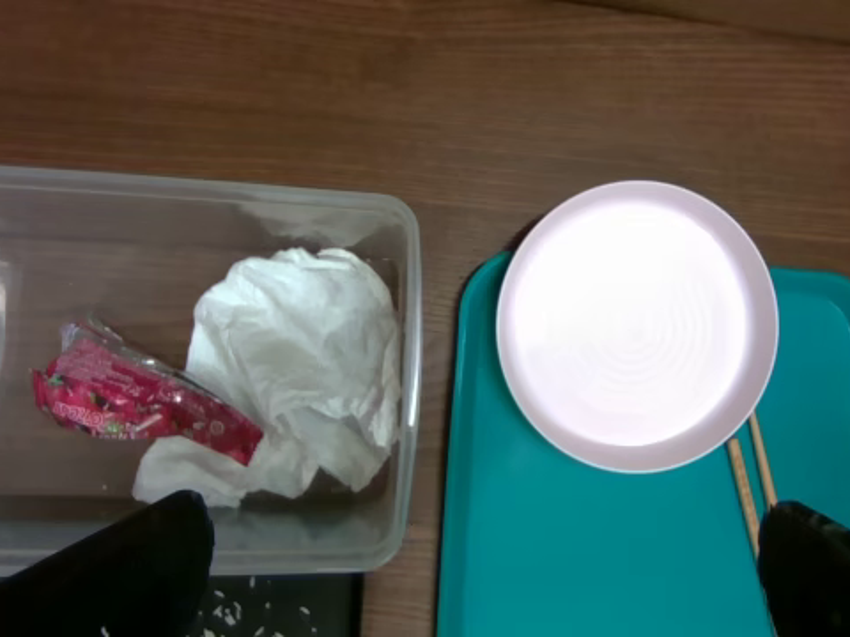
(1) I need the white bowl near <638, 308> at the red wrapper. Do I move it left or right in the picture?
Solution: Left
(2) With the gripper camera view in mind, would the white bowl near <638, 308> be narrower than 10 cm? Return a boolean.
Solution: False
